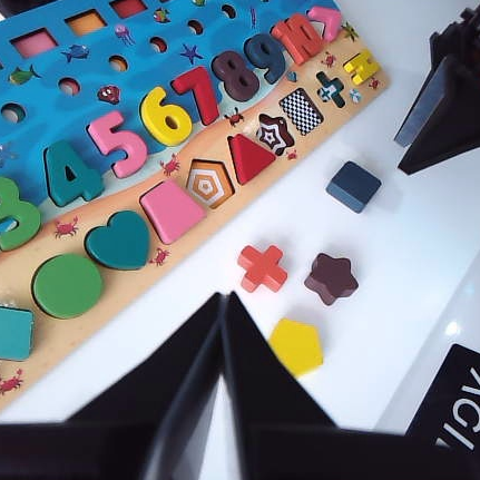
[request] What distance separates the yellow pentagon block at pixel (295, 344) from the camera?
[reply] Approximately 34.6 centimetres.
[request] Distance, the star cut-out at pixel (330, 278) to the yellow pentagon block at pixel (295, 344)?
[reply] Around 5.5 centimetres, point to point.
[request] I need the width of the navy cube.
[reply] About 3.3 centimetres across.
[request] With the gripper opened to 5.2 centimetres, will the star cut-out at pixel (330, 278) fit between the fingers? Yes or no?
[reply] yes
